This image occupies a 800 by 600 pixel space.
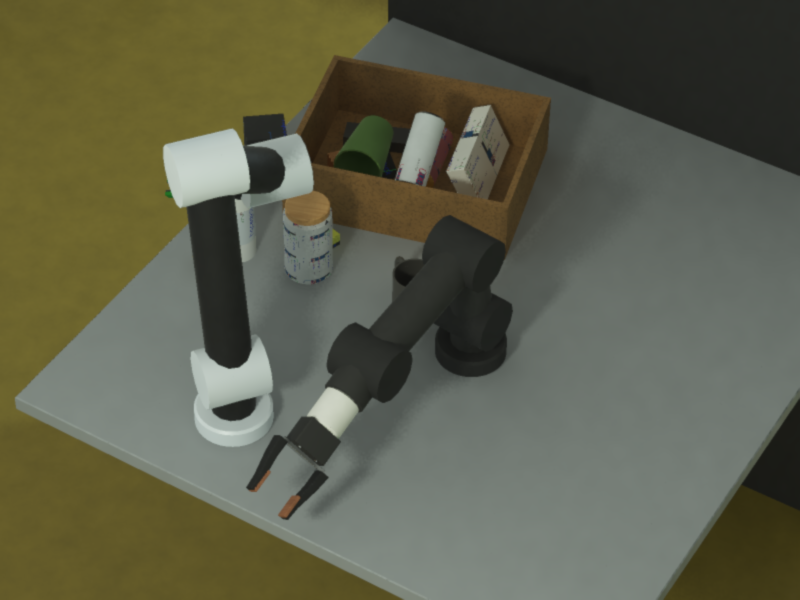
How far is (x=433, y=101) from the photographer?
4.310 meters

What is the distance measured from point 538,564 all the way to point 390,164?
3.053 ft

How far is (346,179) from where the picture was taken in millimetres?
4098

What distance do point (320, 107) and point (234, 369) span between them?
70.1 centimetres

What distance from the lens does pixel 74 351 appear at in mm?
3955

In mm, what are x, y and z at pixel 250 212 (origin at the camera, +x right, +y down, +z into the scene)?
(-251, -147, 4042)

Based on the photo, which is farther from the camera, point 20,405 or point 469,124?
point 469,124

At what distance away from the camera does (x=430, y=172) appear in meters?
4.203

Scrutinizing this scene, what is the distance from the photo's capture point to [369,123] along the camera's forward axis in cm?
420.0

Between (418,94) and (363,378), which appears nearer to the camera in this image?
(363,378)

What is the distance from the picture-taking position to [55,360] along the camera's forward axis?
155.12 inches

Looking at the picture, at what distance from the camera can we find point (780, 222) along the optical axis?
4.194 metres

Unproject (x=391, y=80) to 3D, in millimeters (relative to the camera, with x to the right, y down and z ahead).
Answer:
(-15, -392, 4305)

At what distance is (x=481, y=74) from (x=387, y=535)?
1.118 m

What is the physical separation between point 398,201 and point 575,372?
0.438 m

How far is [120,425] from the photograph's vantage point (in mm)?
3840

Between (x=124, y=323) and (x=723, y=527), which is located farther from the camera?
(x=723, y=527)
